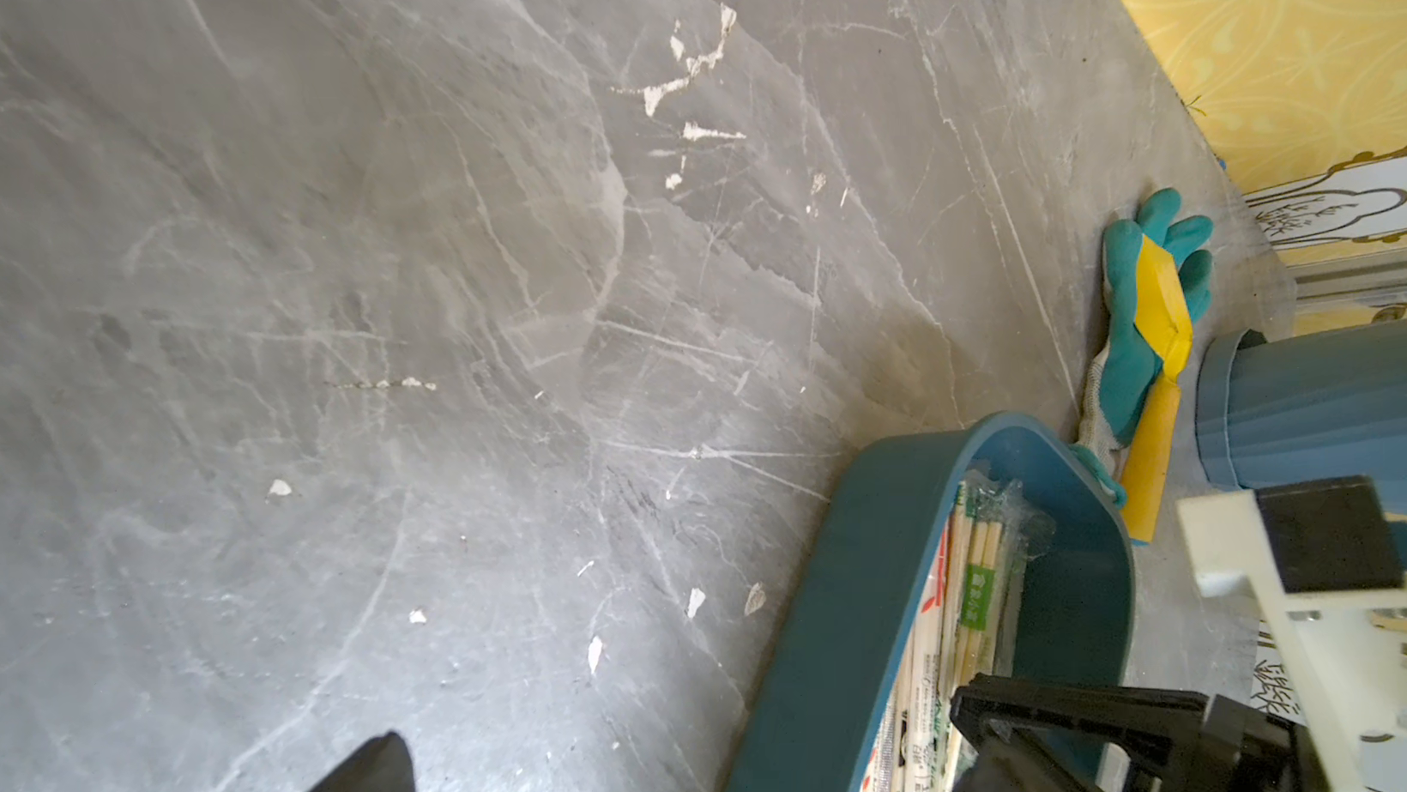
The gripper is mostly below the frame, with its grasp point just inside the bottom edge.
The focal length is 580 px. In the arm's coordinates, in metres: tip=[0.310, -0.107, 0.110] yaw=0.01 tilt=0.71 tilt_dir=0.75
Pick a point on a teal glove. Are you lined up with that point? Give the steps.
Teal glove: pixel (1124, 370)
Going straight down, the gripper lands at: (500, 617)
Gap right in the image ~ 0.402 m
Gap up in the image ~ 0.093 m
Image right, in the arm's axes = (cos(yaw), sin(yaw)) = (cos(0.01), sin(0.01)) = (1.000, 0.010)
Image up, in the arm's axes = (-sin(yaw), cos(yaw)) = (-0.010, 1.000)
Move = gap right * image right + gap up * image up = 0.402 * (1.000, 0.010) + 0.093 * (-0.010, 1.000) = (0.401, 0.097) m
Goal = tip + move = (0.310, -0.107) + (0.401, 0.097) = (0.711, -0.010) m
Distance to move = sqrt(0.401**2 + 0.097**2) = 0.413 m
Lined up (within 0.02 m)? 0.413 >= 0.02, so no
